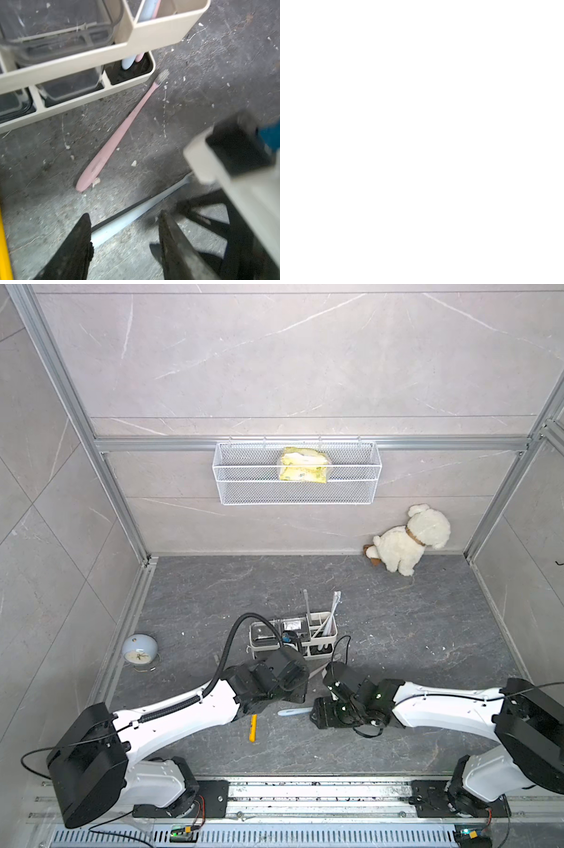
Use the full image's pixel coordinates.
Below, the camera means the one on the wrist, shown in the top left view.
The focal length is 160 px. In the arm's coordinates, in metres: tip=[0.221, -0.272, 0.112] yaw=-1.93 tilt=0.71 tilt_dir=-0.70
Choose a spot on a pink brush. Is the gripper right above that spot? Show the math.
Pink brush: pixel (120, 131)
Going straight down, the gripper lands at: (103, 194)
Error right in the image ≈ 0.021 m
Error up in the image ≈ 0.073 m
Image right, in the arm's axes = (cos(yaw), sin(yaw)) = (cos(-1.93), sin(-1.93)) = (-0.352, -0.936)
Image up, in the arm's axes = (-sin(yaw), cos(yaw)) = (0.936, -0.352)
Move = error right × image right + error up × image up = 0.021 × (-0.352, -0.936) + 0.073 × (0.936, -0.352) = (0.061, -0.045) m
New position = tip + move = (0.221, -0.272) + (0.061, -0.045) = (0.282, -0.317) m
Length of the move = √(0.061² + (-0.045)²) = 0.076 m
Lined up (within 0.02 m)? 0.076 ≥ 0.02, so no
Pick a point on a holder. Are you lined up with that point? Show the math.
Holder: pixel (156, 34)
Going straight down, the gripper lands at: (103, 194)
Error right in the image ≈ 0.021 m
Error up in the image ≈ 0.120 m
Image right, in the arm's axes = (cos(yaw), sin(yaw)) = (cos(-1.93), sin(-1.93)) = (-0.352, -0.936)
Image up, in the arm's axes = (-sin(yaw), cos(yaw)) = (0.936, -0.352)
Move = error right × image right + error up × image up = 0.021 × (-0.352, -0.936) + 0.120 × (0.936, -0.352) = (0.105, -0.062) m
New position = tip + move = (0.221, -0.272) + (0.105, -0.062) = (0.326, -0.334) m
Length of the move = √(0.105² + (-0.062)²) = 0.122 m
Lined up (within 0.02 m)? 0.122 ≥ 0.02, so no
